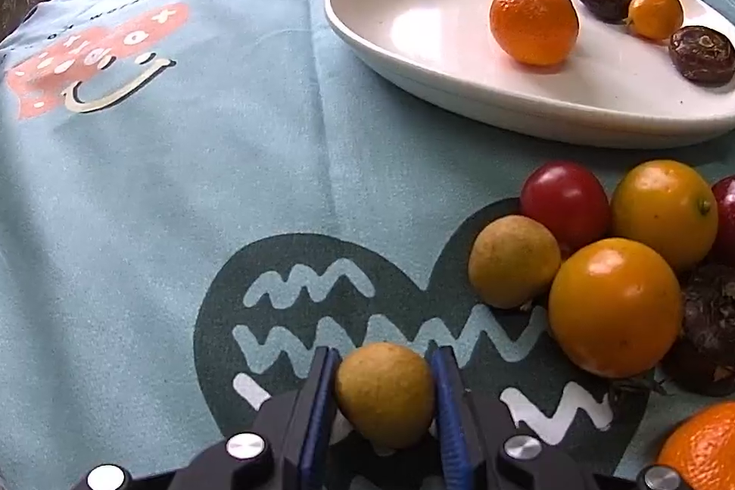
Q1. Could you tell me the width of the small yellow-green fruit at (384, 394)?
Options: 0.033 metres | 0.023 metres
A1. 0.023 metres

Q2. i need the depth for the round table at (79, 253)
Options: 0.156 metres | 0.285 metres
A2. 0.156 metres

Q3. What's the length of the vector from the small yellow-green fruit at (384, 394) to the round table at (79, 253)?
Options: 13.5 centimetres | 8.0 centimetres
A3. 13.5 centimetres

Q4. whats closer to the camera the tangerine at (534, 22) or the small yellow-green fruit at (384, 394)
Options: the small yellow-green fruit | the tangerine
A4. the small yellow-green fruit

